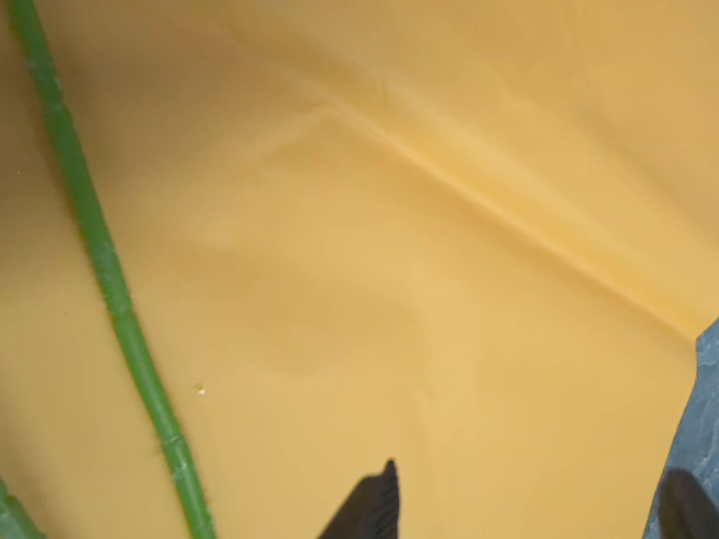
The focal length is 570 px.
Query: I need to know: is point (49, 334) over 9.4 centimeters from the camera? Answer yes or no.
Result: Yes.
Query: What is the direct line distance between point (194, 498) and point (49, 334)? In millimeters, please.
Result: 57
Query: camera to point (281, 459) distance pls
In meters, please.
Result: 0.199
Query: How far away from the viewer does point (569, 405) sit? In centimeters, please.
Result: 25.3
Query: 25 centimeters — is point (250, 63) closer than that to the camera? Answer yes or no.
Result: Yes.
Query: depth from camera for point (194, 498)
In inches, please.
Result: 7.4
